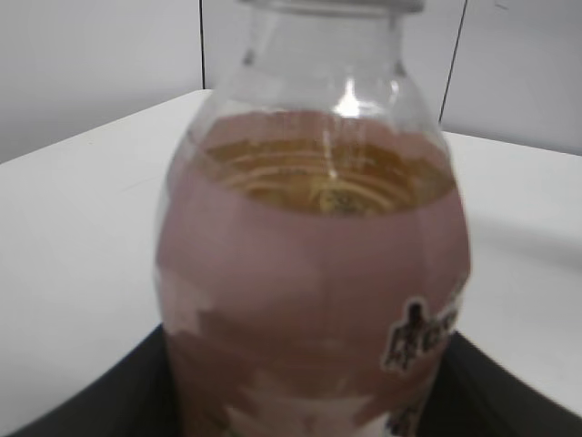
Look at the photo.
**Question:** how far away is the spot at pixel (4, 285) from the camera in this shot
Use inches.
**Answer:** 11.5 inches

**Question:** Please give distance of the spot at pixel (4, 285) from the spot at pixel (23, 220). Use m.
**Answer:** 0.085 meters

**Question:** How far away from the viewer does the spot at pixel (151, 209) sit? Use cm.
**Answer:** 38.9 centimeters

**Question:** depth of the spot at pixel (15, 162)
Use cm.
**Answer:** 45.5 centimeters

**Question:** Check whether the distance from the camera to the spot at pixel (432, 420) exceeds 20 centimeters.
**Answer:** Nope

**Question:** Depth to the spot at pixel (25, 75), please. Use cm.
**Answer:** 51.2 centimeters

